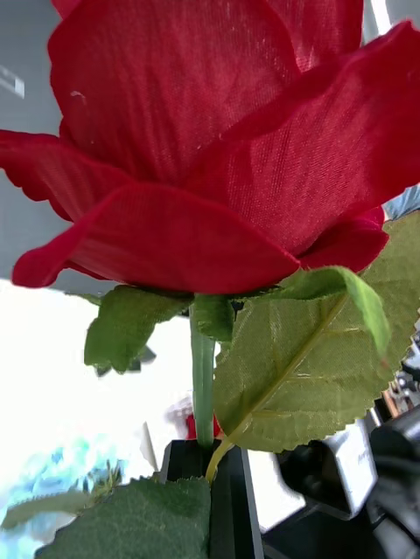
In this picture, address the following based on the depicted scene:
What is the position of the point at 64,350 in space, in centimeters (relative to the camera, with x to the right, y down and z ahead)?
(-23.3, 11.6, 55.4)

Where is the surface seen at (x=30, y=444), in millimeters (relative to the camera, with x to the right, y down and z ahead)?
(-234, 217, 447)

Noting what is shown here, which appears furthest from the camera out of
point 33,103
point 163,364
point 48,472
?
point 33,103

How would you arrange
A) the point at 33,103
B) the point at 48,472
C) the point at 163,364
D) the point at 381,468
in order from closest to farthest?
the point at 381,468 → the point at 48,472 → the point at 163,364 → the point at 33,103

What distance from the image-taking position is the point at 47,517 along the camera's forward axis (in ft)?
1.326

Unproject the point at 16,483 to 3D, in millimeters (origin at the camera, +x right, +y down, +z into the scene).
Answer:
(-234, 249, 414)

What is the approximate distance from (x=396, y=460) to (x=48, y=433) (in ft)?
1.424

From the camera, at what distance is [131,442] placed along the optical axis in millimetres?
570

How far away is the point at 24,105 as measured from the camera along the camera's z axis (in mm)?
1939

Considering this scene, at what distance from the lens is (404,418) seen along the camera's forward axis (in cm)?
26.0

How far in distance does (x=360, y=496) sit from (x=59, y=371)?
0.481 metres

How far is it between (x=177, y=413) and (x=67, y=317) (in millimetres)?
276

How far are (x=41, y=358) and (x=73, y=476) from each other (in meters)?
0.194

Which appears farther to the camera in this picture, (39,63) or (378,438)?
(39,63)

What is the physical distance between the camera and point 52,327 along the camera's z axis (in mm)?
556

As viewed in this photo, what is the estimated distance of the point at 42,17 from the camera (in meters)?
2.626

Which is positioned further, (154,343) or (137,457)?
(154,343)

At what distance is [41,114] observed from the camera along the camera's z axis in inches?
79.37

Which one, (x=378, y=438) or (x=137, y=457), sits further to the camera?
(x=137, y=457)

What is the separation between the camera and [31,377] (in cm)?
49.0

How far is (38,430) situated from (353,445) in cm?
44.8

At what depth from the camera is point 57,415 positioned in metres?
0.493

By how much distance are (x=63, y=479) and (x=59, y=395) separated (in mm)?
146
